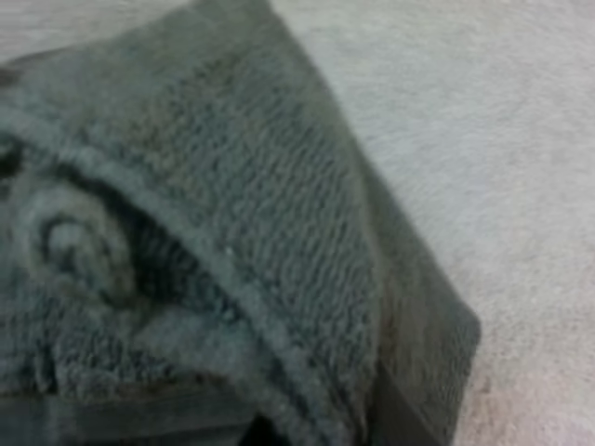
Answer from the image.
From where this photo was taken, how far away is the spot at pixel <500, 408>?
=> 0.288 metres
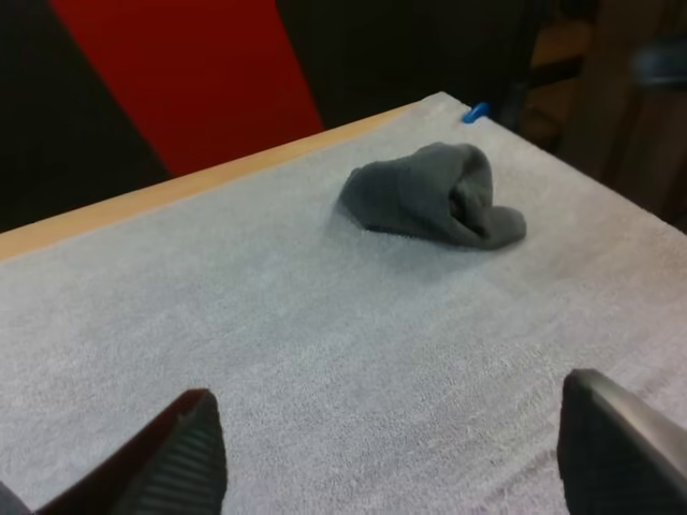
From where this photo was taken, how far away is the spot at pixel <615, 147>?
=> 1.378 metres
